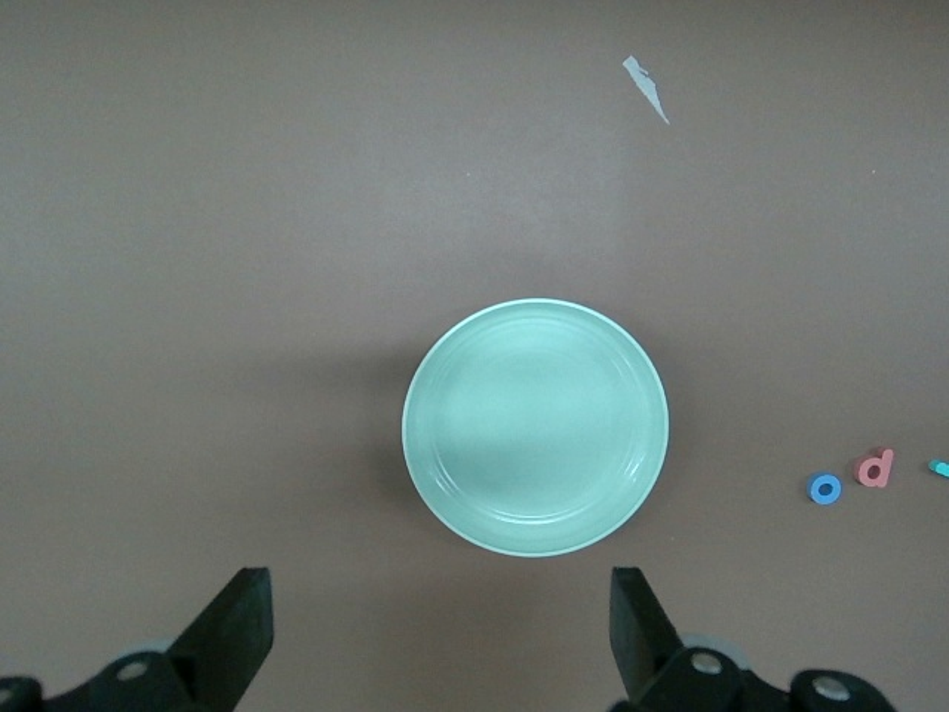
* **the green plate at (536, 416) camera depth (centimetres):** 44.7
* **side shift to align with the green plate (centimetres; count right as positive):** 5.4
